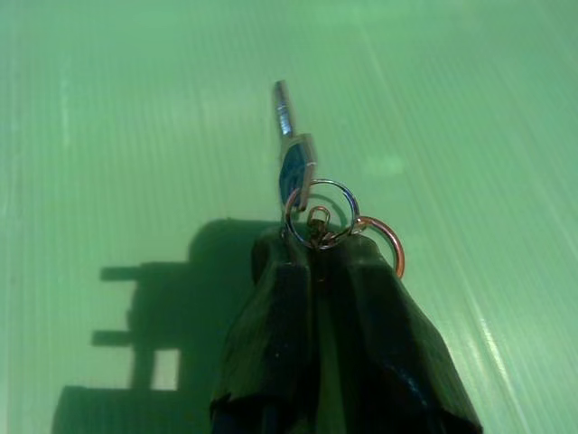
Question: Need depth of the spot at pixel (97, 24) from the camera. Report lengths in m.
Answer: 0.129 metres

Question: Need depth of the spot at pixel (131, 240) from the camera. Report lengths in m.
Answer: 0.108 metres

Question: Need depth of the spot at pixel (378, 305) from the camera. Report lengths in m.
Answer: 0.067 metres

